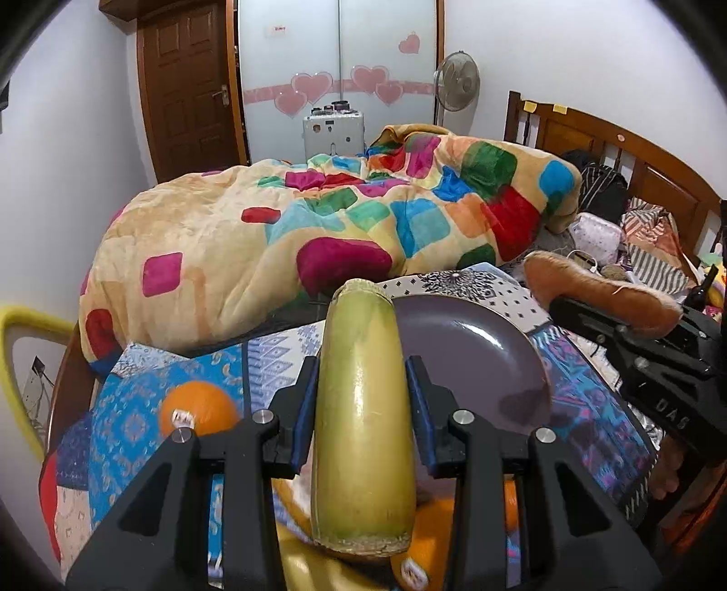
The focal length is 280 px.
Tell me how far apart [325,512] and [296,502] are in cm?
8.3

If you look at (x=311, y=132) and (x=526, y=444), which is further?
(x=311, y=132)

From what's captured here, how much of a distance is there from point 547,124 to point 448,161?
939 millimetres

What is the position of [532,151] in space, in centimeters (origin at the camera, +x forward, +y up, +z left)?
(51.6, 33.8, -40.2)

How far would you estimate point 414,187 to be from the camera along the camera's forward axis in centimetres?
63.0

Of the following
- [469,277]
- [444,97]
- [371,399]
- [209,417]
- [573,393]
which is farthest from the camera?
[444,97]

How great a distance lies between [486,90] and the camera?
1.33 meters

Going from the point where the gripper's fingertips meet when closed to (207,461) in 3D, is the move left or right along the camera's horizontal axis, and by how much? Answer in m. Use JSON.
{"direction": "left", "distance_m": 0.044}

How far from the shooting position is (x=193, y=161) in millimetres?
1948

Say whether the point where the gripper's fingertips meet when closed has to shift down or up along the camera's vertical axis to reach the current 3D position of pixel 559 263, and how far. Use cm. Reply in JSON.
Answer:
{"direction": "up", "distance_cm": 5.0}

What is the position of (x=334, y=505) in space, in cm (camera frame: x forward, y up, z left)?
(6.4, -6.2, 0.9)

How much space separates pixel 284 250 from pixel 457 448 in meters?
0.39

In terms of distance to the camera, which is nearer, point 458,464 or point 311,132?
point 458,464

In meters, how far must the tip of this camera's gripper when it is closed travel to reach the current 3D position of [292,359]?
0.14

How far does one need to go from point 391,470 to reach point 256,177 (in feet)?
2.79

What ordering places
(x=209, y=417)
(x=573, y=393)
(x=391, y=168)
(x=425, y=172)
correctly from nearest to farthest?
(x=209, y=417)
(x=573, y=393)
(x=425, y=172)
(x=391, y=168)

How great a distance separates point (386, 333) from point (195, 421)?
14.3 centimetres

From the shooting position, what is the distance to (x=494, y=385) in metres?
0.21

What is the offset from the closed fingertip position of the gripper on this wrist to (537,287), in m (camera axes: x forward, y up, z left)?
(0.002, 0.038, -0.095)

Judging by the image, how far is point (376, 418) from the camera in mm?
83

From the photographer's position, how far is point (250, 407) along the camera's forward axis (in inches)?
8.23

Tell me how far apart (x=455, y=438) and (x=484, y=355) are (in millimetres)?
178

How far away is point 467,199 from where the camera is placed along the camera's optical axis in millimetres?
570

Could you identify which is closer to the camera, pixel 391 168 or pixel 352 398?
pixel 352 398

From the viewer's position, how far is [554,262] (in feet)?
0.40

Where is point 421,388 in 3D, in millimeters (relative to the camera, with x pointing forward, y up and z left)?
(95, -35, -21)

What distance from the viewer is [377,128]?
71.10 inches
